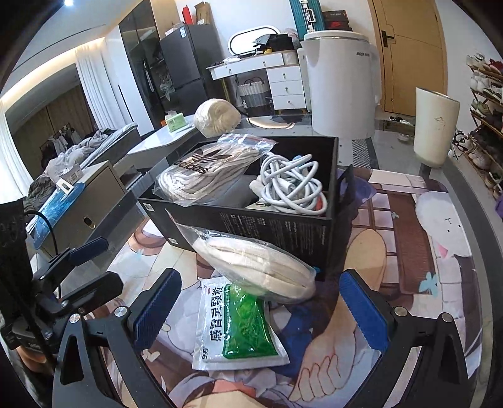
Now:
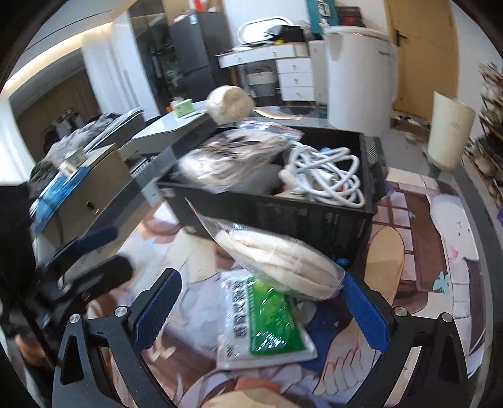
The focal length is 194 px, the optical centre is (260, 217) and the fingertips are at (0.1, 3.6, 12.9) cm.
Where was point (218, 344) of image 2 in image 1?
[195, 347]
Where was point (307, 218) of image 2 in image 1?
[268, 226]
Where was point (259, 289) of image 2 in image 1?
[234, 294]
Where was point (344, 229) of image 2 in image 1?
[306, 236]
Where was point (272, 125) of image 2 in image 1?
[247, 136]
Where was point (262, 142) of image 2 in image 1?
[234, 155]
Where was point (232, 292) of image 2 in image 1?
[210, 298]
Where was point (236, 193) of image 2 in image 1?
[205, 206]
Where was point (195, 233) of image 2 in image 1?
[178, 245]
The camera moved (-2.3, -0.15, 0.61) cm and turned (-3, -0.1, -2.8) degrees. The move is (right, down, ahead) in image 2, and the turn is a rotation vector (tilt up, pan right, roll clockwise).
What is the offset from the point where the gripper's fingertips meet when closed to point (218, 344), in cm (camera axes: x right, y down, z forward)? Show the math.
Match in image 1: (195, 347)
Lens distortion: too large to triangulate
Depth by eye ≈ 12.3 cm
Right of the camera ≈ -3.2 cm
Down from the camera ≈ 9.7 cm
Offset = (right, down, depth) − fingertips = (-3.2, 9.7, 12.3) − (0.1, 3.6, 12.9) = (-3.3, 6.1, -0.6) cm
Between the fingers? no
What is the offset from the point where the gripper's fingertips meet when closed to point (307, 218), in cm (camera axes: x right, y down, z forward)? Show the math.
Match in image 1: (268, 226)
Lens distortion: small
With the camera's turn undone = (268, 226) rotated by (3, 0.1, 2.8) degrees = (268, 216)
Shift in x = 268 − 307 = -39 px
Pixels from centre = 268 − 260 = 8 px
Depth = (focal length × move right − pixels from centre × move ahead) ÷ shift = (194 × (-2.3) − 8 × 0.61) ÷ (-39) = (-446.2 − 4.88) ÷ (-39) = -451.08 ÷ (-39) = 11.6 cm
Right of the camera = (x − centre x) × depth ÷ focal length = (307 − 260) × 11.6 ÷ 194 = 2.8 cm
Down from the camera = (y − centre y) × depth ÷ focal length = (218 − 217) × 11.6 ÷ 194 = 0.1 cm
Offset = (right, down, depth) − fingertips = (2.8, 0.1, 11.6) − (0.1, 3.6, 12.9) = (2.7, -3.5, -1.3) cm
Between the fingers? no
